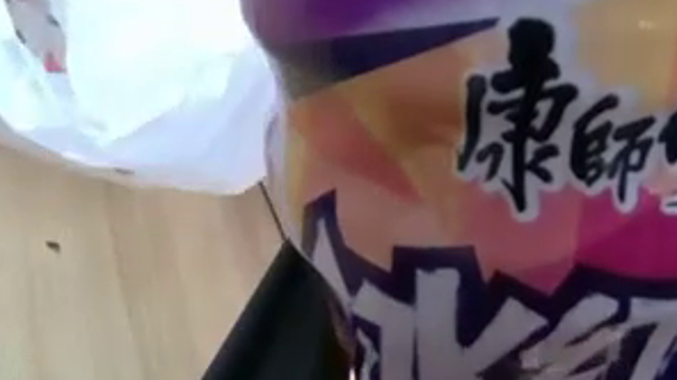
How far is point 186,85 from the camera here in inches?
9.01

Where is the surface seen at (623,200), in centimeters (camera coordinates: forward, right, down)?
(6.0, 2.4, 0.1)

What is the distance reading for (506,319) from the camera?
0.067 meters

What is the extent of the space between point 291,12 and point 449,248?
0.024m

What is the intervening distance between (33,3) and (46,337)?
106 millimetres

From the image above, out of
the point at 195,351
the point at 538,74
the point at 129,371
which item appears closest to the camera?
the point at 538,74

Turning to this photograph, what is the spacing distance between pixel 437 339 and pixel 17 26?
0.172 meters

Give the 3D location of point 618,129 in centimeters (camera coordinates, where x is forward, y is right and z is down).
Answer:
(5.7, 2.2, -0.5)

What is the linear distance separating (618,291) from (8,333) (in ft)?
0.731

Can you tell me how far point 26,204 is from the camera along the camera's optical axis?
28.1 centimetres

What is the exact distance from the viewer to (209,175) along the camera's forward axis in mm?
268

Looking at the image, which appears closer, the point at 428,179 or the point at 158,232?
the point at 428,179

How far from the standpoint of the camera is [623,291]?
0.210 feet

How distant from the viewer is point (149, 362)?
0.312 m

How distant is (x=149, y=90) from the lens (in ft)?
0.726

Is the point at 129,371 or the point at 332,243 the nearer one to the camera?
the point at 332,243

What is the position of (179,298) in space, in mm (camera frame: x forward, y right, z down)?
(357, -71, 51)

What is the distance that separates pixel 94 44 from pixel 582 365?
0.658ft

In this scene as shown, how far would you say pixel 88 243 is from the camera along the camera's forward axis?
30.7 cm

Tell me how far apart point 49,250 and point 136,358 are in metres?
0.055

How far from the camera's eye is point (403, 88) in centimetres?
6.1

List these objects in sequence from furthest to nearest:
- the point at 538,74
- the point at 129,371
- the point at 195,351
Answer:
1. the point at 195,351
2. the point at 129,371
3. the point at 538,74
